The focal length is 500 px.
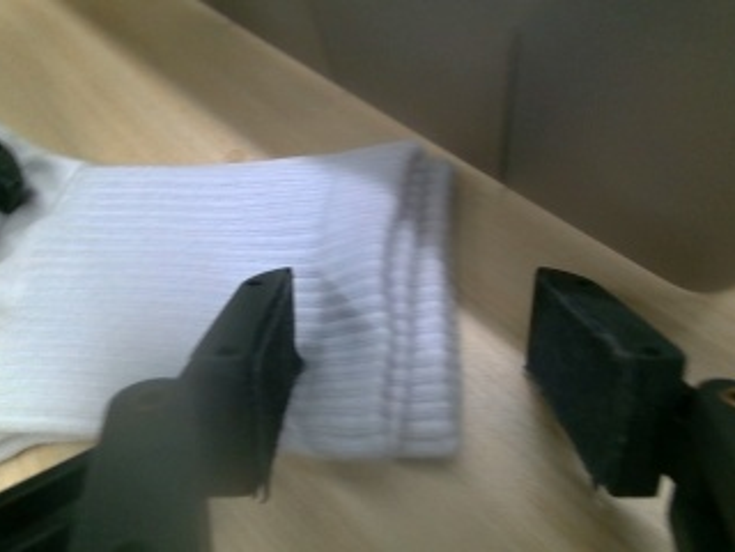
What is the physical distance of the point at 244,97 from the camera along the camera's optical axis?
157mm

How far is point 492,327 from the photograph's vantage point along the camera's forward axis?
11.3cm

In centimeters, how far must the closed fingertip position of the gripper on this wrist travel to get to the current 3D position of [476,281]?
1.8

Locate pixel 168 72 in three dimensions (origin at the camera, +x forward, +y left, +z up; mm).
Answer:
(168, 67, 69)

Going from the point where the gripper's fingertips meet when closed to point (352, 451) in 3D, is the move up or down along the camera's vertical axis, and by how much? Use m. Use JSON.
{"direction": "down", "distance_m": 0.030}

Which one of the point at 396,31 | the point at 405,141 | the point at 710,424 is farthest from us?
the point at 405,141

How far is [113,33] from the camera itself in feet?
0.601

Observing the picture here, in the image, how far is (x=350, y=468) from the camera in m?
0.105

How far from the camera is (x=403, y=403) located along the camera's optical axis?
104 mm

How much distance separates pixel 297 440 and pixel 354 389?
0.017 m

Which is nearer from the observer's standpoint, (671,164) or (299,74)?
(671,164)

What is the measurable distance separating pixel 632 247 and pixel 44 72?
20.1 cm

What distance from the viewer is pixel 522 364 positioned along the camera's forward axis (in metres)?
0.108

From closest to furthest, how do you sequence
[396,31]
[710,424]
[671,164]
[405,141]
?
1. [710,424]
2. [671,164]
3. [396,31]
4. [405,141]

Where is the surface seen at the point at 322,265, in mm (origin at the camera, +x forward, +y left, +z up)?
(101, 9, 2)

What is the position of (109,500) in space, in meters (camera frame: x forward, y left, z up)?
(0.049, 0.026, -0.022)

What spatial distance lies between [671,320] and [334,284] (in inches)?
2.87

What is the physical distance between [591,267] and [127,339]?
0.351ft

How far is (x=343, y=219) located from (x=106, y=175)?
8.0 cm

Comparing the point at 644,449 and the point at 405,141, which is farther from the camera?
the point at 405,141

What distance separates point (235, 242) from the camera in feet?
0.363

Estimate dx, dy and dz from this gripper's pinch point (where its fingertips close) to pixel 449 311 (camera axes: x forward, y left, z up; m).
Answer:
(0.001, -0.009, -0.002)

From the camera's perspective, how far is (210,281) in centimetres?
10.6

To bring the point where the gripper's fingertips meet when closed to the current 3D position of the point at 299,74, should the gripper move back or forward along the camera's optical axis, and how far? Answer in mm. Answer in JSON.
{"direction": "forward", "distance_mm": 44}

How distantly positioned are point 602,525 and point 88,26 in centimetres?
22.7

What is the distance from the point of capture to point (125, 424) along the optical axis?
0.060 meters
